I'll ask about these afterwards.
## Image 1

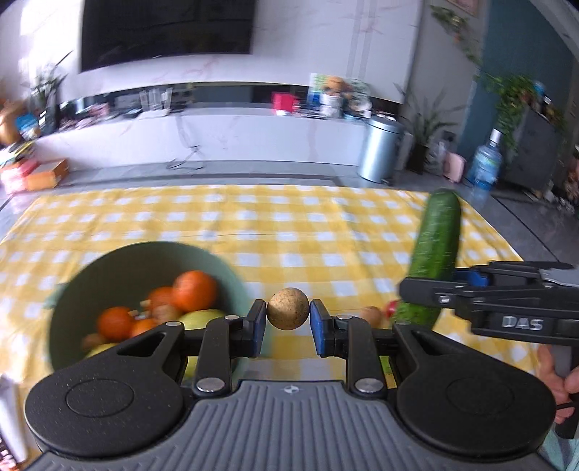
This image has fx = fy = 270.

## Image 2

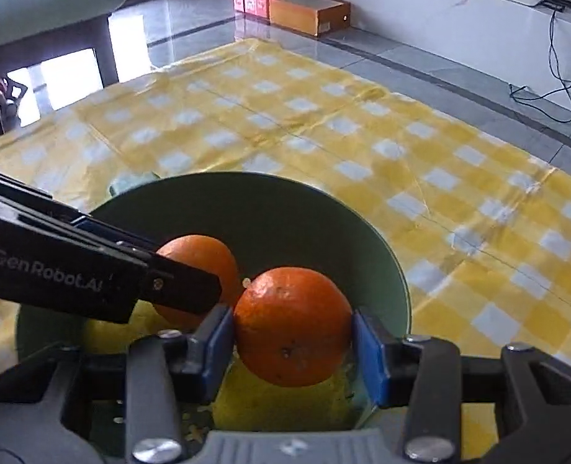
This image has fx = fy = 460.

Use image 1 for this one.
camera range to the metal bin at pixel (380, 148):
150.8cm
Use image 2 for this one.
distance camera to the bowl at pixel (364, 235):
25.1cm
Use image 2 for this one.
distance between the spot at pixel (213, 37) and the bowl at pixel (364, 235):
185.2cm
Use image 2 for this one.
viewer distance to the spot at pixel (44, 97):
153.7cm
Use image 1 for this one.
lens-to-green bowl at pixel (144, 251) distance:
25.8cm
